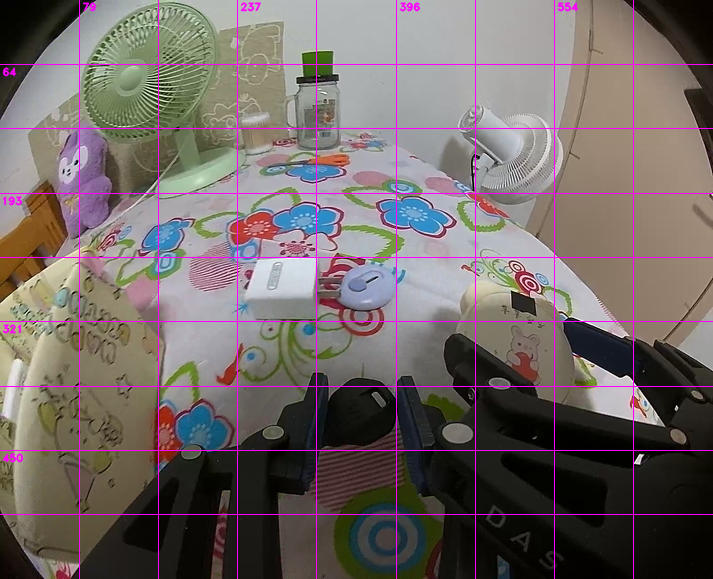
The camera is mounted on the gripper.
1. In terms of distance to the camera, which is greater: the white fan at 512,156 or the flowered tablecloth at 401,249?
white fan
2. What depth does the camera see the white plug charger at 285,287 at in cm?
16.7
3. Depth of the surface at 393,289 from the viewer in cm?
19.3
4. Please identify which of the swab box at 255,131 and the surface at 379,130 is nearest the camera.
swab box at 255,131
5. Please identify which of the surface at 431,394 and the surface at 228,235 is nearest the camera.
surface at 431,394
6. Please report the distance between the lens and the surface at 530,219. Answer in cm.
105.4
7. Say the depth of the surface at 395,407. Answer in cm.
11.0
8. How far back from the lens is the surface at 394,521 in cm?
10.4
